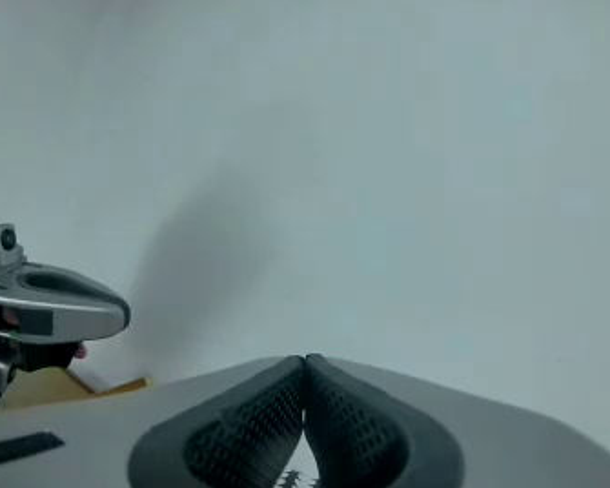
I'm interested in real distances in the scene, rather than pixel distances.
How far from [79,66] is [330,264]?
142.8 cm

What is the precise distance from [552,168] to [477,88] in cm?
24.4

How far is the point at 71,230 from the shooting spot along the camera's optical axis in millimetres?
866

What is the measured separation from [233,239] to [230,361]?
298 millimetres

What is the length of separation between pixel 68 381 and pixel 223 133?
1.00 meters

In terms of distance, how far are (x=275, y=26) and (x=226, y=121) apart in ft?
1.09

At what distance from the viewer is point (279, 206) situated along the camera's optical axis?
0.63 meters

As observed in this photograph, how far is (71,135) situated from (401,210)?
1.33m

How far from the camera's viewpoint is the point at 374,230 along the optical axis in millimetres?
568

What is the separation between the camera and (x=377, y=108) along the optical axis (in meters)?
0.58

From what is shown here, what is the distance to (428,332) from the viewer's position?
522 millimetres

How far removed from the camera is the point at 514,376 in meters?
0.46

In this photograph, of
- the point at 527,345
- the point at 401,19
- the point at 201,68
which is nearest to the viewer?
the point at 527,345

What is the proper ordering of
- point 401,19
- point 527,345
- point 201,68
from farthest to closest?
point 201,68
point 401,19
point 527,345

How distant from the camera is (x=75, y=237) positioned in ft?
2.81

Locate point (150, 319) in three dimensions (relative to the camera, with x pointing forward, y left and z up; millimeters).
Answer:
(728, 439, -223)

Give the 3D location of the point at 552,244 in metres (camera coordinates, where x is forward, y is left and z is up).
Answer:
(0.457, -0.504, -0.013)

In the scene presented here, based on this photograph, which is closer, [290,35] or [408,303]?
[408,303]

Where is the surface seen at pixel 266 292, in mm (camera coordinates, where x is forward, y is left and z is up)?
(628, 87, -111)

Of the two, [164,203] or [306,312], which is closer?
[306,312]

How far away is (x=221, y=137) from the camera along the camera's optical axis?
0.69 m

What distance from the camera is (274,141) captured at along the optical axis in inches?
25.51

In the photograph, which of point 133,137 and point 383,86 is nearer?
point 383,86
